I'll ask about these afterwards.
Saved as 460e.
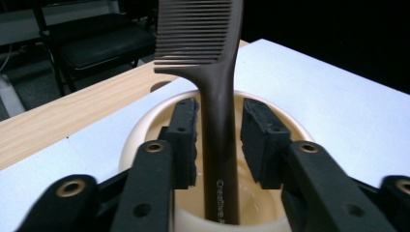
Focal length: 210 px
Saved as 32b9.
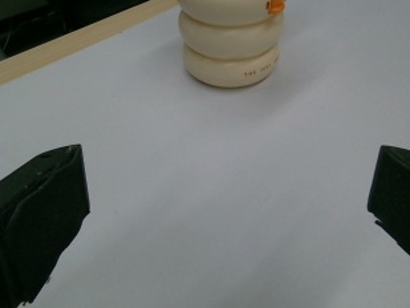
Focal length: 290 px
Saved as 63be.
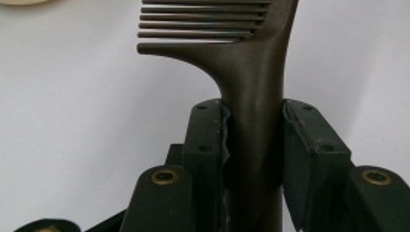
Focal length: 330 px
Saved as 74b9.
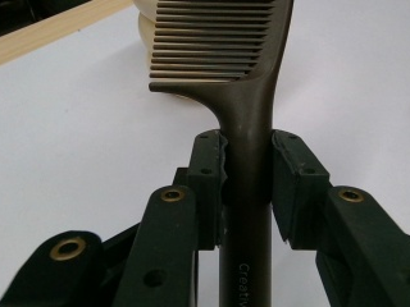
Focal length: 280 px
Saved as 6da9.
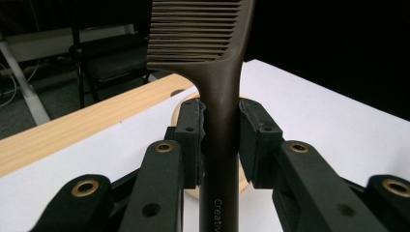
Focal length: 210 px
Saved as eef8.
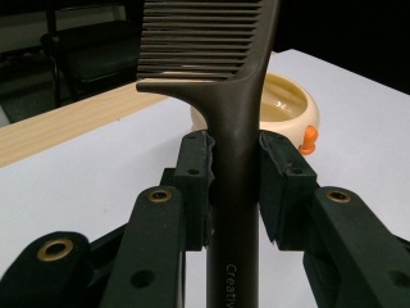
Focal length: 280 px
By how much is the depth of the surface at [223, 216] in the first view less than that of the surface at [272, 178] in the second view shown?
12.3 centimetres
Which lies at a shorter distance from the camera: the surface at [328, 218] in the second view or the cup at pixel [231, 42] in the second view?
the surface at [328, 218] in the second view
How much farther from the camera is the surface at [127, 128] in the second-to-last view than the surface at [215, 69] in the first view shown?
22.3 centimetres
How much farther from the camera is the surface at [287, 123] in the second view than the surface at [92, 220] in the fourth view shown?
7.5 centimetres
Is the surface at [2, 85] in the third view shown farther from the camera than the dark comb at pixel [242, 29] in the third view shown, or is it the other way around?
the surface at [2, 85] in the third view shown
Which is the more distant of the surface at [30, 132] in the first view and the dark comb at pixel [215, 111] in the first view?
the surface at [30, 132] in the first view
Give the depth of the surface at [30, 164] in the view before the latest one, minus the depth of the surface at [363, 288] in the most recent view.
21.2 centimetres
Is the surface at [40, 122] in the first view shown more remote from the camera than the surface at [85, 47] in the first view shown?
no
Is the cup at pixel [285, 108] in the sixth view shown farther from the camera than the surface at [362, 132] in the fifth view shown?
no
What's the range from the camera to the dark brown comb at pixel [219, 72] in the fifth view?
9.8 centimetres
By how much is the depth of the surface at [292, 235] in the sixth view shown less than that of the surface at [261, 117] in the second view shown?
18.6 centimetres
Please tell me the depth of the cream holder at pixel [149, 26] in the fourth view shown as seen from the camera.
21.4 centimetres
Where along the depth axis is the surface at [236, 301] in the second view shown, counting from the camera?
16.7 centimetres
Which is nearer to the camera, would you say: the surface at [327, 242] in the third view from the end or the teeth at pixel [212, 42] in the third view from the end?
the surface at [327, 242] in the third view from the end
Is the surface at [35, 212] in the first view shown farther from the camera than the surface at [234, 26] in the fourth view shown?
no
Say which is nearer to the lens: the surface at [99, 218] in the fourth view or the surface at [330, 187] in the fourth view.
the surface at [330, 187] in the fourth view
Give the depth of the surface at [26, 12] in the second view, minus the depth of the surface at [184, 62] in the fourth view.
131.1 centimetres
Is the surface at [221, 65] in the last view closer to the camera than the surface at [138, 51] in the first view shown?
yes
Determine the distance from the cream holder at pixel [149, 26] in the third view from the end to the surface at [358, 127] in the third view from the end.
18.8 centimetres
